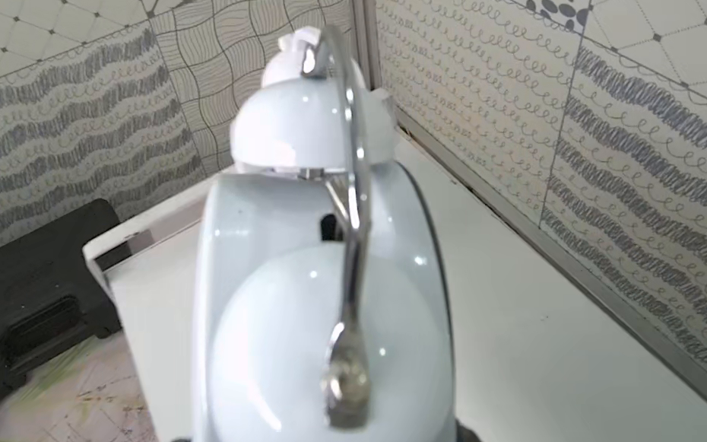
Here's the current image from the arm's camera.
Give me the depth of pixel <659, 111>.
approximately 47.8 cm

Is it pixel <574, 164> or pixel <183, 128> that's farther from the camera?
pixel <183, 128>

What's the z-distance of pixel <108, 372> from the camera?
approximately 62.3 cm

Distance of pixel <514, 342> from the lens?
approximately 24.2 cm

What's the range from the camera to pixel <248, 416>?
approximately 6.9 cm

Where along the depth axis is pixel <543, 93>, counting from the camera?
approximately 58.9 cm

